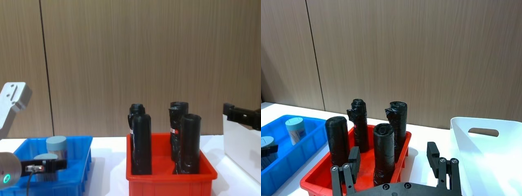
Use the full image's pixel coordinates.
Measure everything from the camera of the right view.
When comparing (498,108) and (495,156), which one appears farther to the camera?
(498,108)

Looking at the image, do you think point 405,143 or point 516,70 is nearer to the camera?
point 405,143

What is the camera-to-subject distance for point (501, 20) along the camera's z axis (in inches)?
17.85

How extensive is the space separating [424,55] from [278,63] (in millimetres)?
659

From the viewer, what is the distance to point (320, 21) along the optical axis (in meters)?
0.615

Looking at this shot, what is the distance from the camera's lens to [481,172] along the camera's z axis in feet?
1.384

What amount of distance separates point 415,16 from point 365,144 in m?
0.422

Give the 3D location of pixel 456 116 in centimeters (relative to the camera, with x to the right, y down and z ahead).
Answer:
(23.1, 6.7, 58.9)

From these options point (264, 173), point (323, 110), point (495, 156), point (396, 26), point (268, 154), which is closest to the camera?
point (264, 173)

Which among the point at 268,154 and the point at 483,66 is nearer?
the point at 268,154

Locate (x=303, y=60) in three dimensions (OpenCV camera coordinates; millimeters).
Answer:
(-378, -160, 700)

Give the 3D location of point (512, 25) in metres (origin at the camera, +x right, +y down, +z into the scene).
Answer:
(0.330, -0.198, 0.450)

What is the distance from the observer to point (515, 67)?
1.580 ft

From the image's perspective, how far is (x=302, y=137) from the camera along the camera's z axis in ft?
1.687

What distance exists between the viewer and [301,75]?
73.1 cm

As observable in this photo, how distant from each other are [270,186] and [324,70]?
1.485 feet

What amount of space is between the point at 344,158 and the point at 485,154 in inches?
15.25

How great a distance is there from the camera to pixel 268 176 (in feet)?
1.132

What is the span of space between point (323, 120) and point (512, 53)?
609 millimetres

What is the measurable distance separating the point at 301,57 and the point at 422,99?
535 mm

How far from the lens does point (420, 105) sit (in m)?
0.616

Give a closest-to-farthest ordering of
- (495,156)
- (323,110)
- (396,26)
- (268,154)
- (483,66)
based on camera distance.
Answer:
(268,154), (495,156), (483,66), (396,26), (323,110)

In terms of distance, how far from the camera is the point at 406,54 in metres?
0.565
